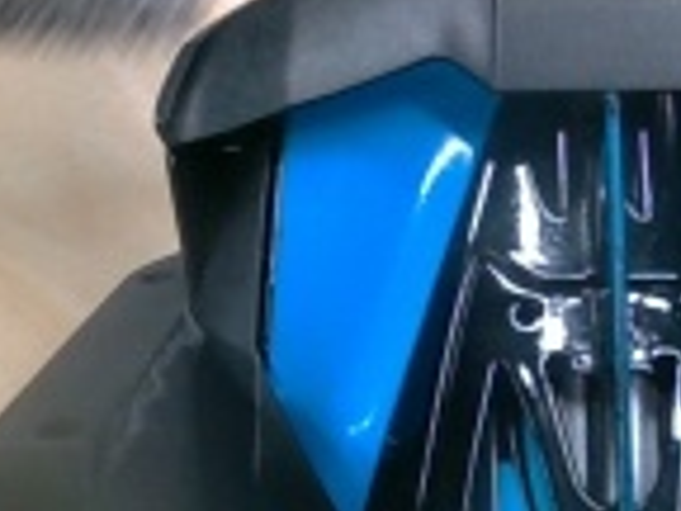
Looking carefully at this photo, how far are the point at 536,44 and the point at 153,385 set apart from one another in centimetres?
3.6

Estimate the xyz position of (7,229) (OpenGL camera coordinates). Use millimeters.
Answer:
(-64, 5, -214)

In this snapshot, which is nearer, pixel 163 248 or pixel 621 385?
pixel 621 385

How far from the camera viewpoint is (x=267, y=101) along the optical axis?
76 millimetres

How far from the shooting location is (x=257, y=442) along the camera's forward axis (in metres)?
0.079

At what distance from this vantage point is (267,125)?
7.8 centimetres

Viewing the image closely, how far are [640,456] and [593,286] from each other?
1.3 cm

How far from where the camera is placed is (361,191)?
3.01 inches

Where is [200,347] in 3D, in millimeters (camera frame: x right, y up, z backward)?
(-10, -7, -81)

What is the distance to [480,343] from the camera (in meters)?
0.076

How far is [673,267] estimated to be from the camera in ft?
0.239

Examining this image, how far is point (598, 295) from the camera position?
7.4 centimetres

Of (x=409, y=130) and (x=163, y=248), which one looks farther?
(x=163, y=248)

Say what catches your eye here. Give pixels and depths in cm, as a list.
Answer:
- car [602,371]: 7.4 cm

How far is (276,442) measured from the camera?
0.078 m
